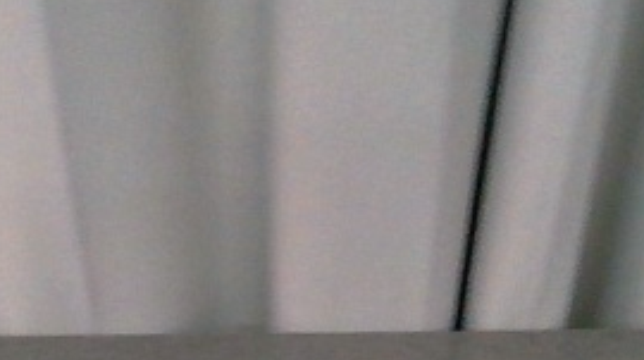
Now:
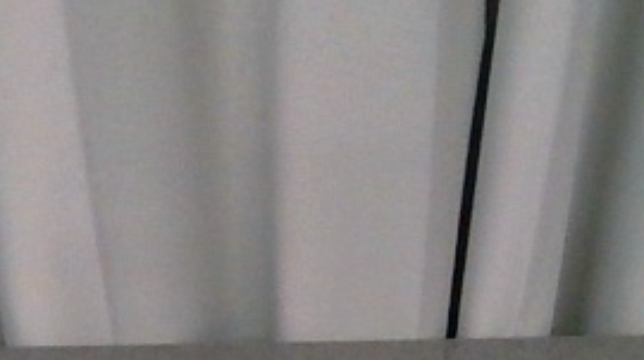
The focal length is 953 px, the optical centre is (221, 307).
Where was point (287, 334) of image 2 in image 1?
[282, 324]
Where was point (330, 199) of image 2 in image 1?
[331, 180]
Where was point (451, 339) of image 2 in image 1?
[460, 332]
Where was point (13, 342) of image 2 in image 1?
out of view
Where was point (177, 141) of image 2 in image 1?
[164, 116]
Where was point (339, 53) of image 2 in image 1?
[345, 20]
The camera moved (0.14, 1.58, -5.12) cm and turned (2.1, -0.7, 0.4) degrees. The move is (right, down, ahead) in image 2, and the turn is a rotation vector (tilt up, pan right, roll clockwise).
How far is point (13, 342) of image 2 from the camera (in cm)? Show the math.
Same point in image 1: out of view, so can't triangulate
Estimated depth ≈ 68.8 cm
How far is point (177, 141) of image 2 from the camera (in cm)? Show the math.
Same point in image 1: (164, 116)
Lens distortion: small
Without the rotation = (164, 116) rotated by (-2.1, 0.7, -0.4) degrees = (175, 153)
Shift in y = 153 - 141 = 12 px
Pixels from centre = 153 - 307 = -154 px
Depth = (focal length * move down - pixels from centre * move ahead) / shift = (953 * 1.58 - (-154) * (-5.12)) / 12 = (1505.74 - 788.48) / 12 = 717.26 / 12 = 59.8 cm
